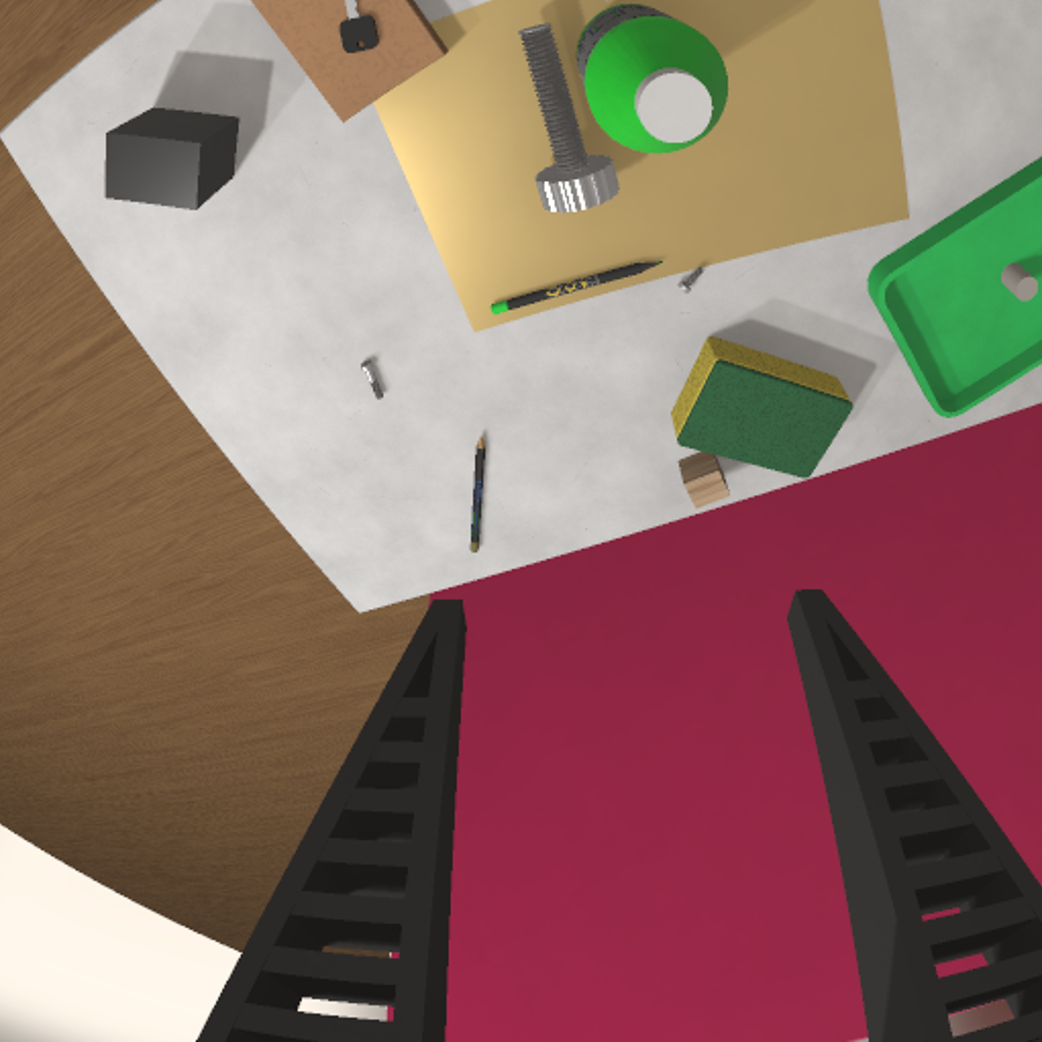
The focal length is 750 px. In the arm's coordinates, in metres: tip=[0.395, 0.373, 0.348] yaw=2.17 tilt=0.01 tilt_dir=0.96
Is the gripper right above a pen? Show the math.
Pen: at (571, 286)
Going straight down, the gripper lands at: (563, 88)
Gap right in the image ≈ 0.006 m
Gap up in the image ≈ -0.138 m
Image right, in the arm's axes = (cos(yaw), sin(yaw)) = (cos(2.17), sin(2.17)) = (-0.564, 0.826)
Image up, in the arm's axes = (-sin(yaw), cos(yaw)) = (-0.826, -0.564)
Move = gap right × image right + gap up × image up = 0.006 × (-0.564, 0.826) + (-0.138) × (-0.826, -0.564) = (0.111, 0.083) m
New position = tip + move = (0.395, 0.373) + (0.111, 0.083) = (0.506, 0.456) m
Distance to move = √(0.111² + 0.083²) = 0.139 m
Lined up (within 0.02 m)? 0.139 ≥ 0.02, so no
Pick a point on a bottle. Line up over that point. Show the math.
Bottle: at (661, 92)
Going straight down, the gripper lands at: (563, 88)
Gap right in the image ≈ 0.036 m
Gap up in the image ≈ 0.023 m
Image right, in the arm's axes = (cos(yaw), sin(yaw)) = (cos(2.17), sin(2.17)) = (-0.564, 0.826)
Image up, in the arm's axes = (-sin(yaw), cos(yaw)) = (-0.826, -0.564)
Move = gap right × image right + gap up × image up = 0.036 × (-0.564, 0.826) + 0.023 × (-0.826, -0.564) = (-0.039, 0.017) m
New position = tip + move = (0.395, 0.373) + (-0.039, 0.017) = (0.356, 0.390) m
Distance to move = √((-0.039)² + 0.017²) = 0.043 m
Lined up before the move (within 0.02 m)? 0.043 ≥ 0.02, so no
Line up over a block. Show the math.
Block: at (170, 158)
Going straight down, the gripper lands at: (563, 88)
Gap right in the image ≈ -0.227 m
Gap up in the image ≈ -0.011 m
Image right, in the arm's axes = (cos(yaw), sin(yaw)) = (cos(2.17), sin(2.17)) = (-0.564, 0.826)
Image up, in the arm's axes = (-sin(yaw), cos(yaw)) = (-0.826, -0.564)
Move = gap right × image right + gap up × image up = -0.227 × (-0.564, 0.826) + (-0.011) × (-0.826, -0.564) = (0.137, -0.181) m
New position = tip + move = (0.395, 0.373) + (0.137, -0.181) = (0.532, 0.192) m
Distance to move = √(0.137² + (-0.181)²) = 0.227 m
Lined up before the move (within 0.02 m)? 0.227 ≥ 0.02, so no
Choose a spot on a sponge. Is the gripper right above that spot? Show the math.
Sponge: at (759, 408)
Going straight down, the gripper lands at: (563, 88)
Gap right in the image ≈ 0.138 m
Gap up in the image ≈ -0.218 m
Image right, in the arm's axes = (cos(yaw), sin(yaw)) = (cos(2.17), sin(2.17)) = (-0.564, 0.826)
Image up, in the arm's axes = (-sin(yaw), cos(yaw)) = (-0.826, -0.564)
Move = gap right × image right + gap up × image up = 0.138 × (-0.564, 0.826) + (-0.218) × (-0.826, -0.564) = (0.102, 0.237) m
New position = tip + move = (0.395, 0.373) + (0.102, 0.237) = (0.497, 0.610) m
Distance to move = √(0.102² + 0.237²) = 0.258 m
Lined up (within 0.02 m)? 0.258 ≥ 0.02, so no
